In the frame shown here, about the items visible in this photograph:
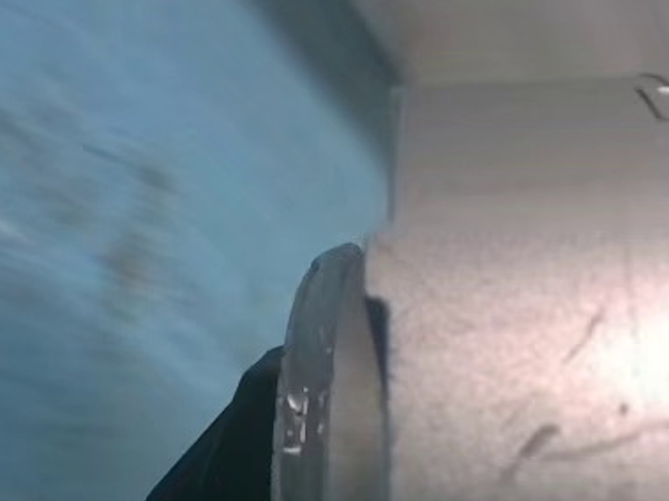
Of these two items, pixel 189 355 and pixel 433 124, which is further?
pixel 189 355

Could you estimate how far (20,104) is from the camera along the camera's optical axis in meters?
0.222

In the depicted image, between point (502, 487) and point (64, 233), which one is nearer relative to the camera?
point (502, 487)

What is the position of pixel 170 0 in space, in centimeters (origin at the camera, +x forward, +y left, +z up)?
(35.7, 7.6, 11.9)

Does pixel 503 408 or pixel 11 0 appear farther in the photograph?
pixel 11 0

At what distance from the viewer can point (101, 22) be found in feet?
0.955

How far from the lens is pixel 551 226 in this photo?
6.6cm

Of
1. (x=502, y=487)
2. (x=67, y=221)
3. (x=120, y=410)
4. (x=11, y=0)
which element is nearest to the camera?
(x=502, y=487)

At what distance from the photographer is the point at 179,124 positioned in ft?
0.980

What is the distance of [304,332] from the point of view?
2.81 inches

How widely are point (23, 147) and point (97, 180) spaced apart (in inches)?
0.97

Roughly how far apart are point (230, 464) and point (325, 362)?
1.4cm

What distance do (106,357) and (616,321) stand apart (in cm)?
15.6

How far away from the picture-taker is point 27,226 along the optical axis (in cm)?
19.5

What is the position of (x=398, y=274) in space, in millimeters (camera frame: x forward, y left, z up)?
(66, -6, -2)

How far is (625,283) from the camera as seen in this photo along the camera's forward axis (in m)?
0.062

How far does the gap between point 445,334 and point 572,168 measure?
0.023m

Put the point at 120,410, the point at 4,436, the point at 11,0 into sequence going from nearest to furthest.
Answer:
the point at 4,436, the point at 120,410, the point at 11,0

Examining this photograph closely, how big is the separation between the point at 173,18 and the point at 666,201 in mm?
321

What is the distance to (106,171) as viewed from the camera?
0.237 m

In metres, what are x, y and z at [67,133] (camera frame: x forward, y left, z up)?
(0.233, 0.082, 0.036)

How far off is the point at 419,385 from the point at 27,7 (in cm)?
24.0

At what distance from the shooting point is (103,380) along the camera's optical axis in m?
0.184
